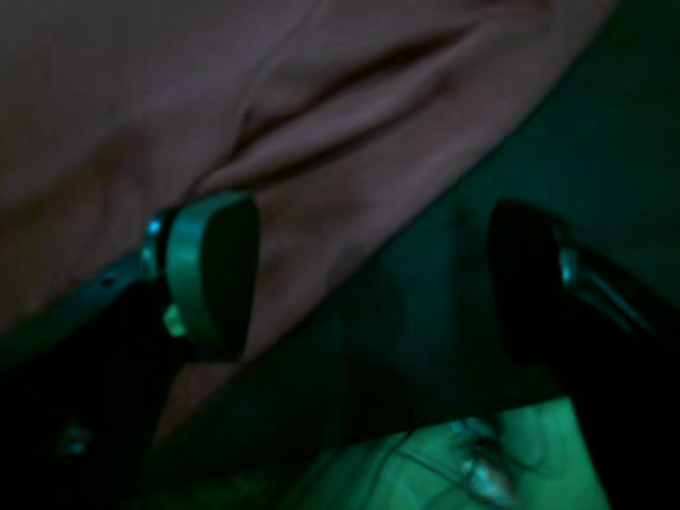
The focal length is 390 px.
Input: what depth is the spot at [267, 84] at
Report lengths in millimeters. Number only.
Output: 180
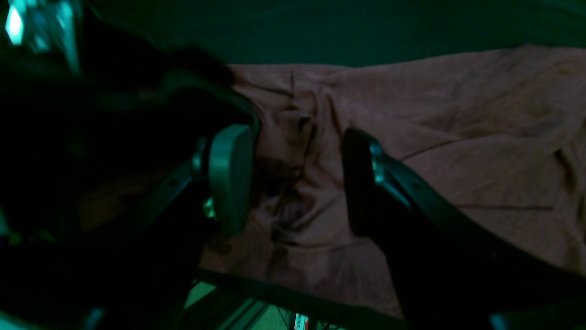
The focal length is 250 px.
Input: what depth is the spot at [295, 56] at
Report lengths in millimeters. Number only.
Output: 234
